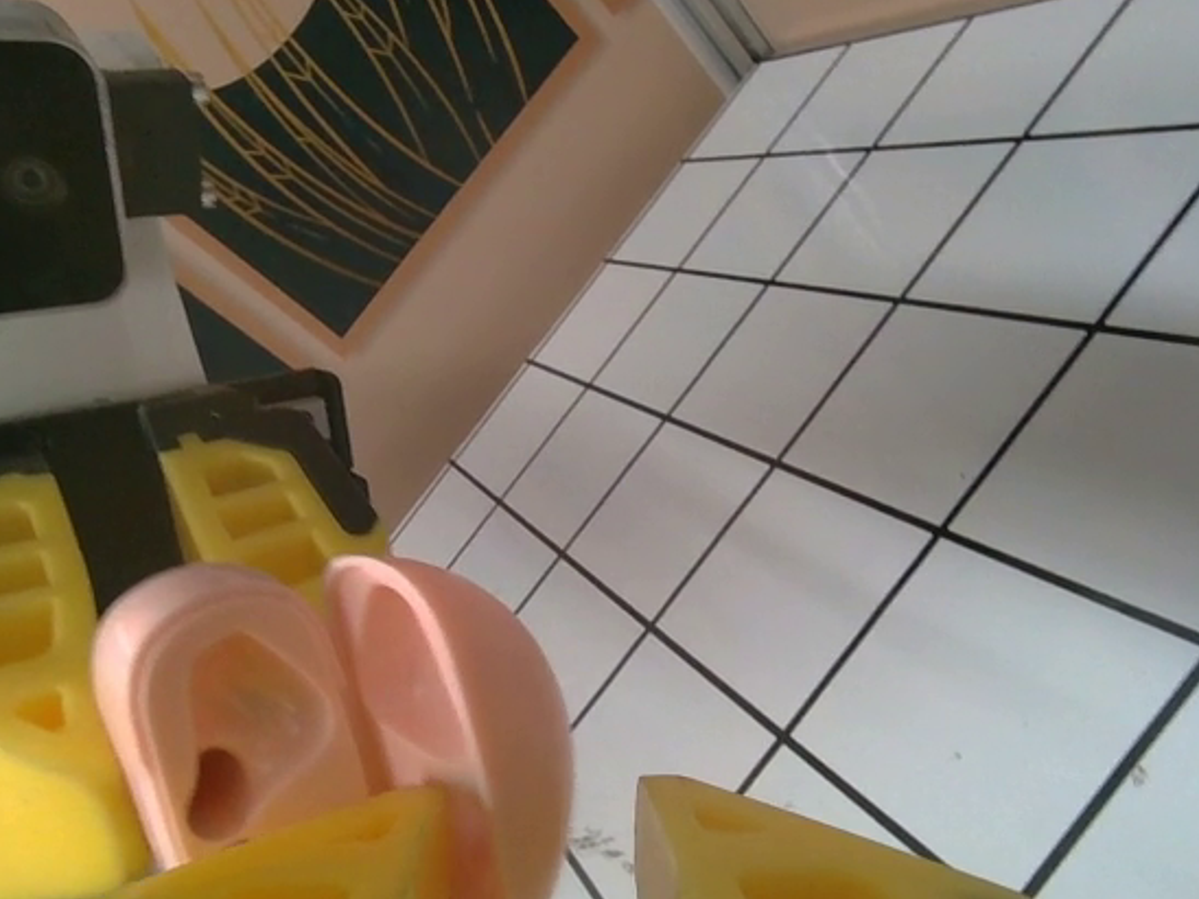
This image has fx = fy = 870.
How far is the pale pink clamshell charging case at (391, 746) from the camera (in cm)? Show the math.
Real size ≈ 5.1 cm
Edge pixels: (97, 649), (570, 806)
Size in pixels = √((570 - 97)² + (806 - 649)²) = 498 px
Distance from the camera = focal length × real size / size in pixels = 870 × 5.1 / 498 = 8.9 cm
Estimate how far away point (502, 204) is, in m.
0.708
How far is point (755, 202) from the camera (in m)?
0.569
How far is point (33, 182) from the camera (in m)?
0.128
